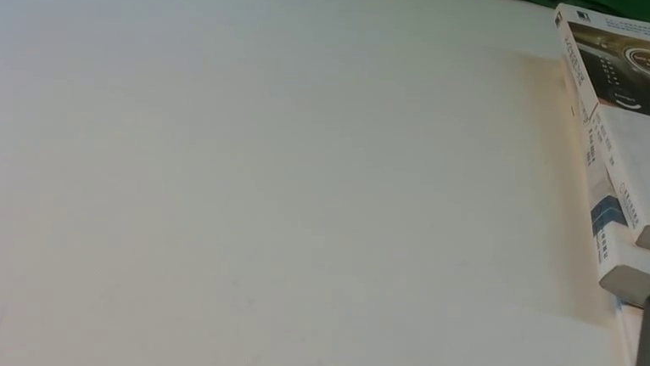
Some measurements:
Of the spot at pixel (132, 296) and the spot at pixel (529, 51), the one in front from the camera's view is the spot at pixel (132, 296).
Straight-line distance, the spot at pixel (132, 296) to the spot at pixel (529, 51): 0.339 m.
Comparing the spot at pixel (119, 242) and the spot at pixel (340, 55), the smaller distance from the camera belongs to the spot at pixel (119, 242).
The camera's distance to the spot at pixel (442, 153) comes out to 0.402 m.
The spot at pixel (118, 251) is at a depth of 0.312 m.
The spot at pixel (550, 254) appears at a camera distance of 0.348 m.
